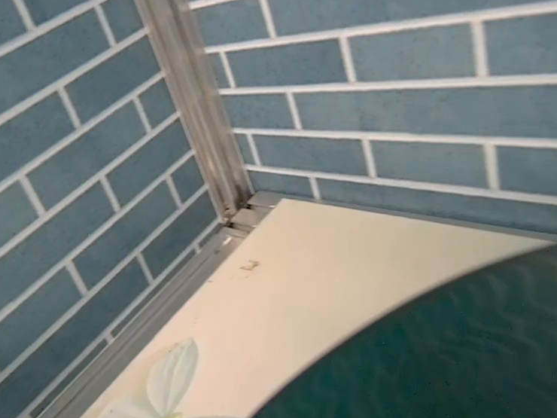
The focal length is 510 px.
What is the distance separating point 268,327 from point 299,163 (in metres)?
0.175

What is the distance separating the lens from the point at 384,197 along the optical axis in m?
0.445

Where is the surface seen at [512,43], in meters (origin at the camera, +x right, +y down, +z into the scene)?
(0.133, -0.092, 0.315)

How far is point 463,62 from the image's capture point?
0.339m

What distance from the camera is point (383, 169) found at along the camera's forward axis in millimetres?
428

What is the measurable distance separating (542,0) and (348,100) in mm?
148

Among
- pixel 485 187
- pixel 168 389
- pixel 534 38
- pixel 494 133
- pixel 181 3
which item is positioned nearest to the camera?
pixel 534 38

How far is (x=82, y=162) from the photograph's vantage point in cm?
40.7

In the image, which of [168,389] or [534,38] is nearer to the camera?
[534,38]

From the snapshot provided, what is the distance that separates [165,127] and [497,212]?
0.284 m

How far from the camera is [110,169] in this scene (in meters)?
0.430

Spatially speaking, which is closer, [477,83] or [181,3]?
[477,83]

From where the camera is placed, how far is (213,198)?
53.2cm

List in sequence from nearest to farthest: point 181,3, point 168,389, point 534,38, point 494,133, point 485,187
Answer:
point 534,38 → point 168,389 → point 494,133 → point 485,187 → point 181,3

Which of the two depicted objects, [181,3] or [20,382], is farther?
[181,3]

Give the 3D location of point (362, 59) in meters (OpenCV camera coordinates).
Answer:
(0.059, -0.103, 0.379)

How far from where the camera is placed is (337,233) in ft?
1.355

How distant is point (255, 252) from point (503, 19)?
0.756 ft

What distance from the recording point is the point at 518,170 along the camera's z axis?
362 mm

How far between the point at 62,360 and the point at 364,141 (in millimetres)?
304

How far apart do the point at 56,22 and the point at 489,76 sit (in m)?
0.314

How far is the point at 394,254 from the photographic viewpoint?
37.8cm

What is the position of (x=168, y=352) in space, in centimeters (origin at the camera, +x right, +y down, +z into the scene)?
(-8.0, 9.4, 35.8)
